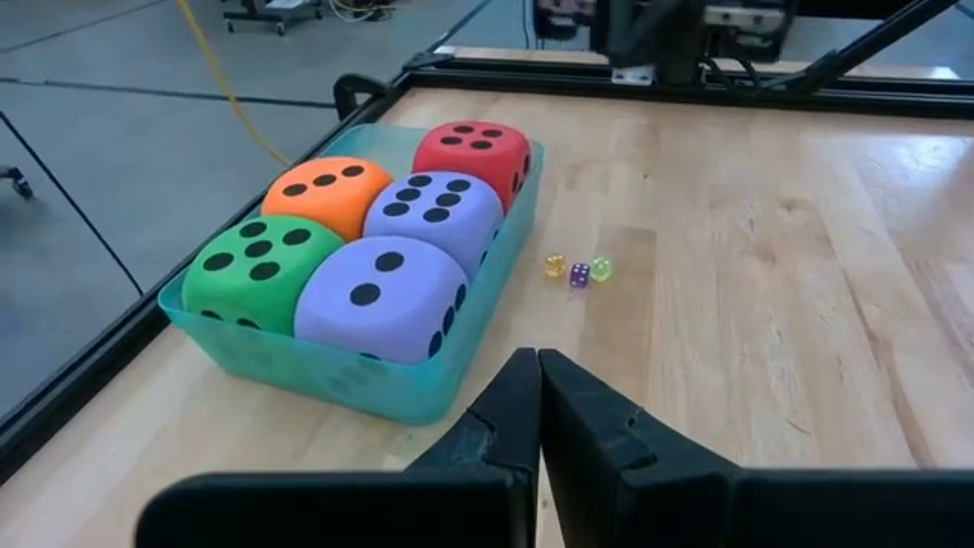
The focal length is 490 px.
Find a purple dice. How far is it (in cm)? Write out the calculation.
Location: (384, 294)
Edges: (312, 277), (453, 314)
Size in the image = √((453 - 312)² + (314 - 277)²) = 146 px
True size ≈ 8.2 cm
Depth = focal length × true size / size in the image = 490 × 8.2 / 146 = 27.5 cm
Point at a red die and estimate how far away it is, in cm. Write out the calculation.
Location: (481, 149)
Edges: (427, 133), (525, 176)
Size in the image = √((525 - 427)² + (176 - 133)²) = 107 px
True size ≈ 8.4 cm
Depth = focal length × true size / size in the image = 490 × 8.4 / 107 = 38.5 cm
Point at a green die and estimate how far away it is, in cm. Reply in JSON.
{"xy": [251, 268], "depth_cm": 28.4}
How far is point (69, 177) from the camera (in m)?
2.237
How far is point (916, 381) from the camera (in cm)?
30.3
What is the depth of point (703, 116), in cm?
59.0
